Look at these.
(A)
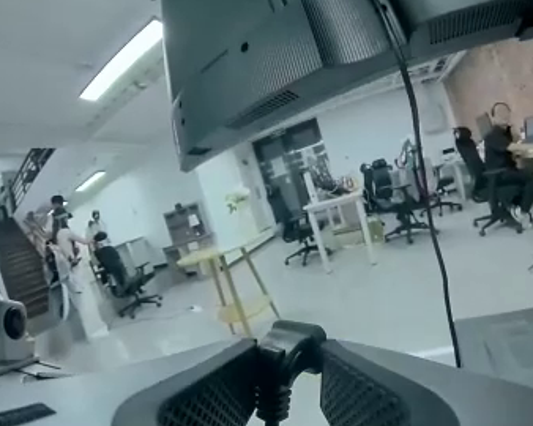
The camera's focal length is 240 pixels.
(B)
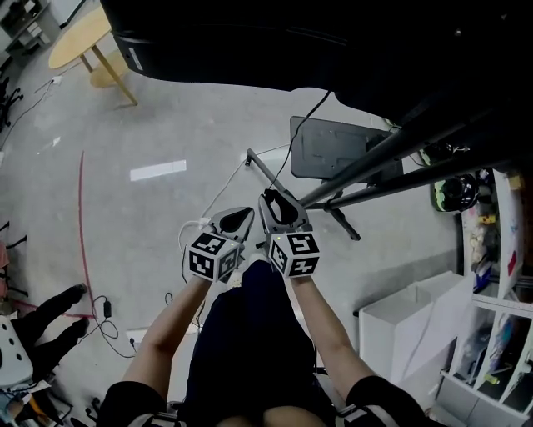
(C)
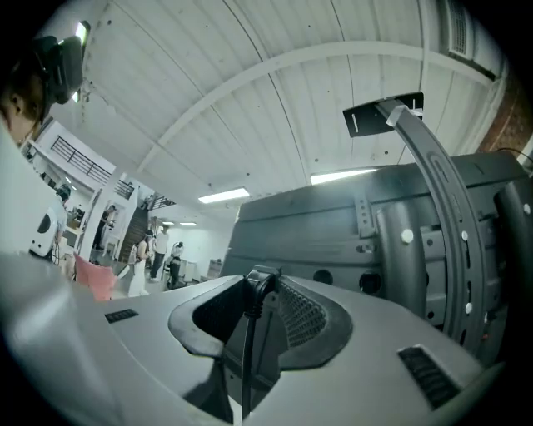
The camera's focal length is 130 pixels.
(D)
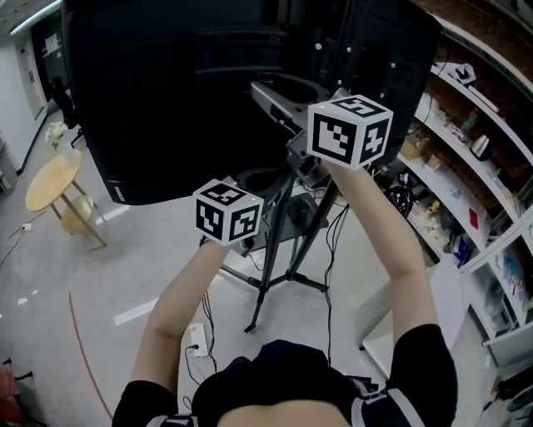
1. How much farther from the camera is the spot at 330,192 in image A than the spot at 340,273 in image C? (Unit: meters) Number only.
2.36
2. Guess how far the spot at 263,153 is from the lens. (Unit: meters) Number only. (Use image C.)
1.75
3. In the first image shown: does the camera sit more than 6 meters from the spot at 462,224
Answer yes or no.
no
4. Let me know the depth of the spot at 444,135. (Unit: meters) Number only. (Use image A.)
4.34
